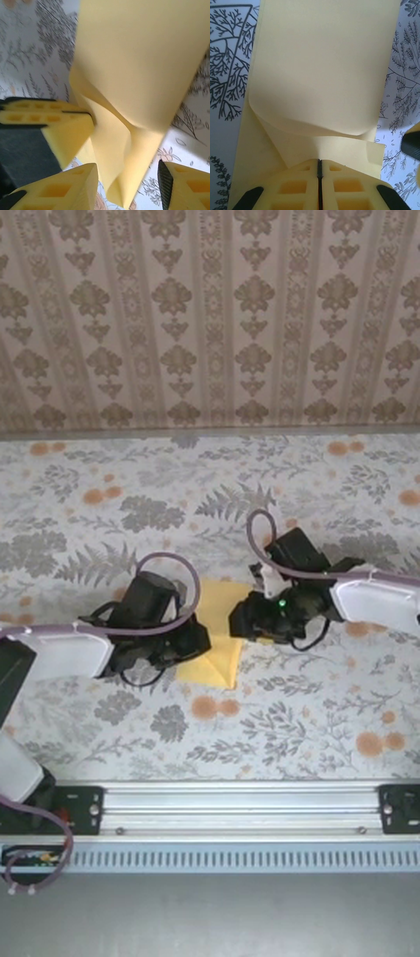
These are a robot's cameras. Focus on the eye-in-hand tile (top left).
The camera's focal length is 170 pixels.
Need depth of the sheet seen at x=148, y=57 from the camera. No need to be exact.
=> approximately 0.10 m
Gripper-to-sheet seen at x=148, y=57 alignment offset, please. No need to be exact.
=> 0.01 m to the right and 0.05 m up
